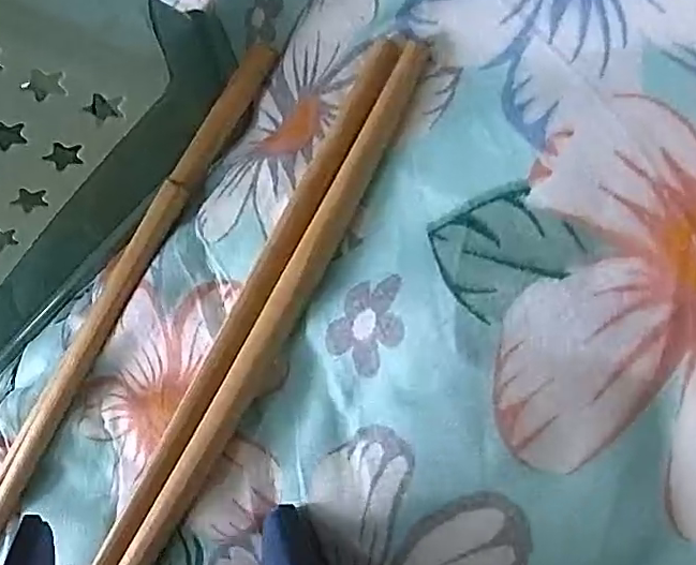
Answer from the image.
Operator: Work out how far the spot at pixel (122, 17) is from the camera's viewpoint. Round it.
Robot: It's about 0.15 m away.
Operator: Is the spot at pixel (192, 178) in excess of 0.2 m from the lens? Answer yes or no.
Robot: no
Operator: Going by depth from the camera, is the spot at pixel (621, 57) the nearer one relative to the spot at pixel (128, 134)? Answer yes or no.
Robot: yes
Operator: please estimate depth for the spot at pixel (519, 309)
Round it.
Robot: It's about 0.10 m away.
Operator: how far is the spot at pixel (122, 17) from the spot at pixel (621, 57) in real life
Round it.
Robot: Approximately 0.12 m.
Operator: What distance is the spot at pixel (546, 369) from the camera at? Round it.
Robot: 0.10 m, roughly.
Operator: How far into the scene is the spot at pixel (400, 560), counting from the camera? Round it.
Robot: 0.10 m from the camera.
